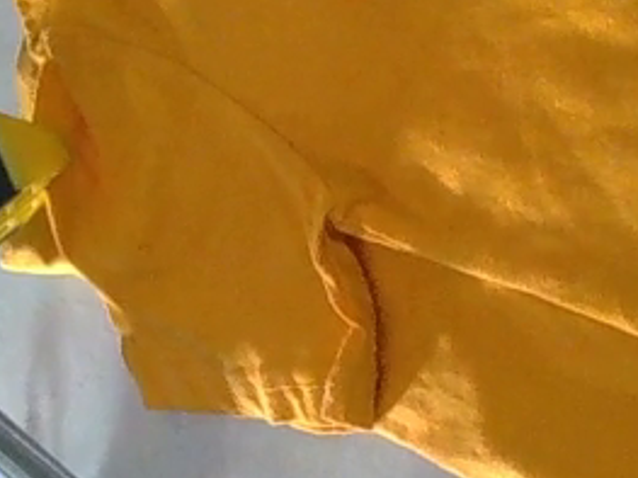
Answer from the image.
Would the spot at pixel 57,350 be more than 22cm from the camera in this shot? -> yes
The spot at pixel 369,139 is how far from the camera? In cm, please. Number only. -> 29.3
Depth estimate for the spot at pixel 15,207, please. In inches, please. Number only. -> 14.7
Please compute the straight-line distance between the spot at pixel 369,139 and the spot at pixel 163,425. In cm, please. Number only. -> 19.7
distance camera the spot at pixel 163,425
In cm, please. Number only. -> 43.0
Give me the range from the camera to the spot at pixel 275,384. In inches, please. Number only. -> 13.3
